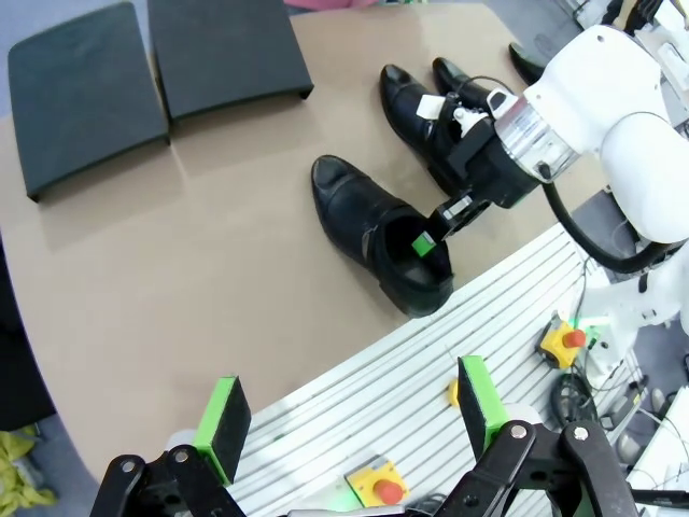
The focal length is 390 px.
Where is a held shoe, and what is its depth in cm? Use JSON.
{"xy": [377, 231], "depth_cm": 45.8}
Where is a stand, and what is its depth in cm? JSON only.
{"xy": [81, 91], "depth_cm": 40.4}
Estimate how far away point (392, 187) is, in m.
0.604
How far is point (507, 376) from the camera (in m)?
0.737
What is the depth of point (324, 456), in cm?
59.7
